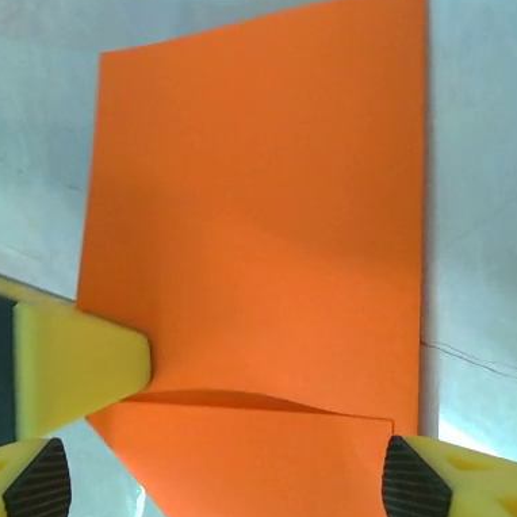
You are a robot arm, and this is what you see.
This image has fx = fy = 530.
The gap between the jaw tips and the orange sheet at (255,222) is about 7 cm.
